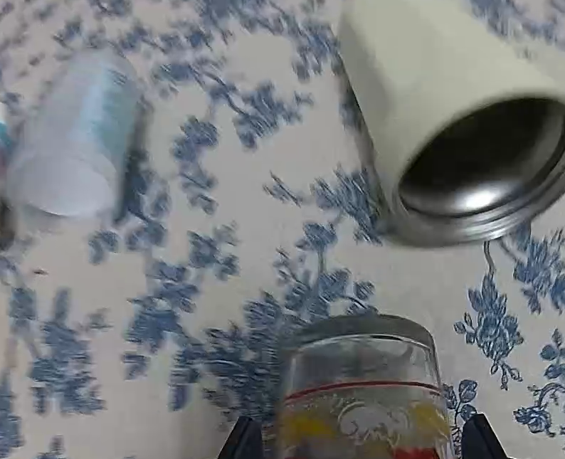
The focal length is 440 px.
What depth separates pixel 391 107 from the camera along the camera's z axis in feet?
0.53

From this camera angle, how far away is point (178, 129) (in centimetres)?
24.3

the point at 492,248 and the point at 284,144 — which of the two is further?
the point at 284,144

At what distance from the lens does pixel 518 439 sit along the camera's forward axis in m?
0.14

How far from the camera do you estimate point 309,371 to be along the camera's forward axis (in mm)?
118

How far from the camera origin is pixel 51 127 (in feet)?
0.59

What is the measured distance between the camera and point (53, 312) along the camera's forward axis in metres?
0.19

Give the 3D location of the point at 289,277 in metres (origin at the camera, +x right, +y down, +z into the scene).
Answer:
(0.003, 0.021, 0.190)

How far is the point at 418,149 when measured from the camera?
0.14m

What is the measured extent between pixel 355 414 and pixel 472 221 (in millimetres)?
122

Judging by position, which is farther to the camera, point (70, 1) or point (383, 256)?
point (70, 1)

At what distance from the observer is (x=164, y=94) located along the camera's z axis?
26.1 cm

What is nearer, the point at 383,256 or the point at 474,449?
the point at 474,449

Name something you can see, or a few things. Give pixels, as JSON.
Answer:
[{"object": "cream metal tumbler", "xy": [456, 130]}, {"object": "clear plastic cup", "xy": [79, 144]}]

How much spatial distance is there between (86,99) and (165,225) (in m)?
0.07

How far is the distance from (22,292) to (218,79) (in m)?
0.17

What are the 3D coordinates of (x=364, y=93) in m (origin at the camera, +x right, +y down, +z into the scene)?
(0.036, -0.065, 0.197)

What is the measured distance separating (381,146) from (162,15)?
0.25 m
